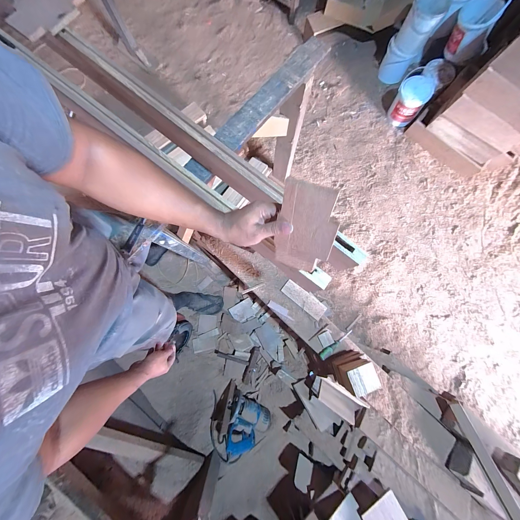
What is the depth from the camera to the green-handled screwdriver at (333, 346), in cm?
100.2
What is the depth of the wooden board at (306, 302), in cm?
102.4
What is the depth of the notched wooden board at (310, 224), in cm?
37.8
